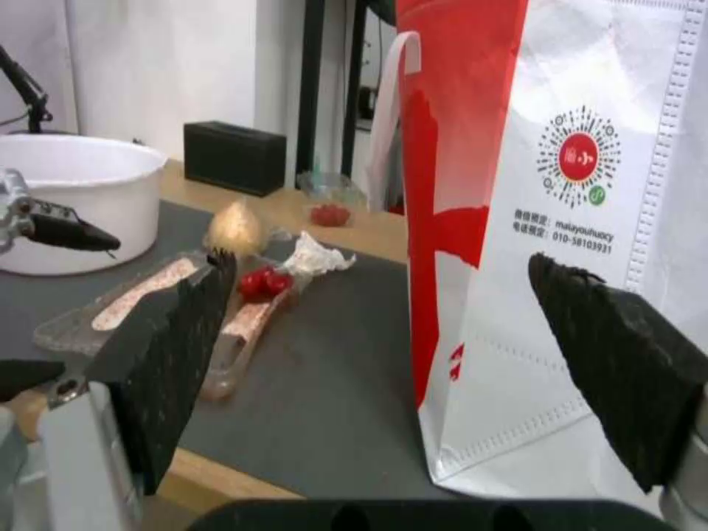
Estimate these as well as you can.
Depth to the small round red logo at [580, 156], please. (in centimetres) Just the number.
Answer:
21.9
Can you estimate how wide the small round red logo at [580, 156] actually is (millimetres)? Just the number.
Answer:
22
